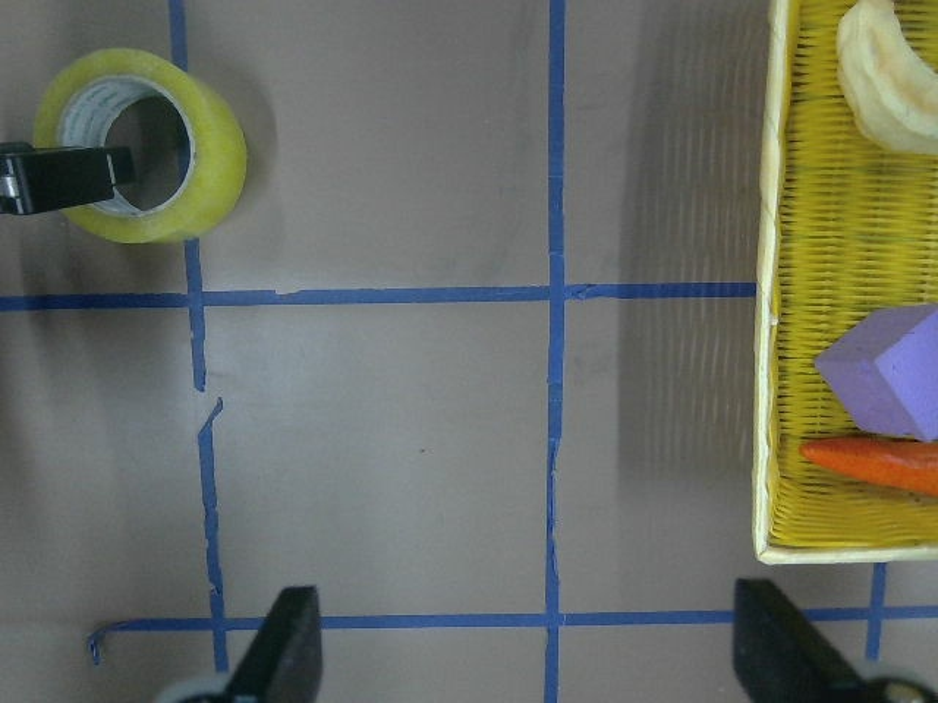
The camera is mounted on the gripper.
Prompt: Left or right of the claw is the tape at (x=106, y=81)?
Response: The answer is left.

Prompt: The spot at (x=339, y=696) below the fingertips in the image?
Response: Yes.

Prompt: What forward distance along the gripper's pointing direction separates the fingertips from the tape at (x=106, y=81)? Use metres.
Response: 0.25 m or so.

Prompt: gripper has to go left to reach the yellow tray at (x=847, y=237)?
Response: no

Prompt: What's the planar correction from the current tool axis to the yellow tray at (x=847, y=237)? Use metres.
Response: The gripper should go 0.23 m right and 0.10 m up.

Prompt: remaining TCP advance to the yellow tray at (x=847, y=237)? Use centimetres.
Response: 30 cm or so.

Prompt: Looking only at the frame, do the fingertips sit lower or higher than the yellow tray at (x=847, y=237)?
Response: The fingertips are lower in the frame.

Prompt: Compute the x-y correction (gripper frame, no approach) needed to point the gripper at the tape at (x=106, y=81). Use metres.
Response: Aligning the claw with the tape at (x=106, y=81) in the gripper frame takes 0.23 m left and 0.19 m up.

